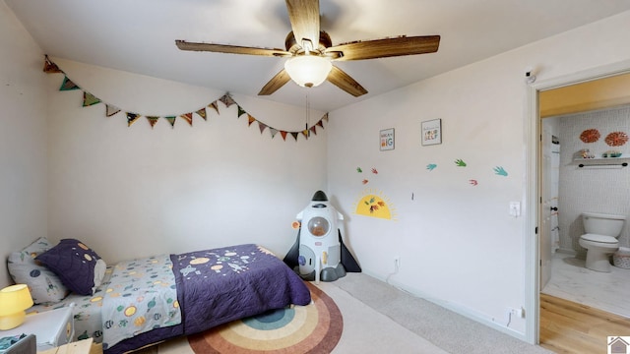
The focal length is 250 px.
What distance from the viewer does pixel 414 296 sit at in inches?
112

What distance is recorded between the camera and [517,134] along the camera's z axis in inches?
83.2

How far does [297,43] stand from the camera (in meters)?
1.49

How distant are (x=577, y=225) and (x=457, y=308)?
3.37 meters

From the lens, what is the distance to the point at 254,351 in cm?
196

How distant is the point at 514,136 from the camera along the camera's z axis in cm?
213

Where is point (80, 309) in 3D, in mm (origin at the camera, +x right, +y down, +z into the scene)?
(-1604, 905, 1715)

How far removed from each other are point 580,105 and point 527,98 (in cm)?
141

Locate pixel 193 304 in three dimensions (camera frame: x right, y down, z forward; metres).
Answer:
(-0.98, 1.03, 2.02)

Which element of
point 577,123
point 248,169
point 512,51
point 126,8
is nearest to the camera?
point 126,8

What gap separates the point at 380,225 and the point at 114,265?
298 centimetres

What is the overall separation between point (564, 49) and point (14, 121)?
3957 mm

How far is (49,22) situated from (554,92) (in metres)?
4.73

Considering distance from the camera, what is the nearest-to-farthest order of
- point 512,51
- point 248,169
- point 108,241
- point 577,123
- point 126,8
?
point 126,8 → point 512,51 → point 108,241 → point 248,169 → point 577,123

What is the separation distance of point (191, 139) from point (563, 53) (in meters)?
3.53

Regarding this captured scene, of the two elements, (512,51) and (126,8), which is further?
(512,51)

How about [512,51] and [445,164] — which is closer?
[512,51]

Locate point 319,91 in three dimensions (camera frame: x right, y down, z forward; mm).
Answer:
(56, -1070, 3154)

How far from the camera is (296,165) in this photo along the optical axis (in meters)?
3.80

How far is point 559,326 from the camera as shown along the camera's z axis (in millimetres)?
2268

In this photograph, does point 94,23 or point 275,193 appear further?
point 275,193

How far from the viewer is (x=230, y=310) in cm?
218

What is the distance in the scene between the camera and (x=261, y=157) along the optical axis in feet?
11.4
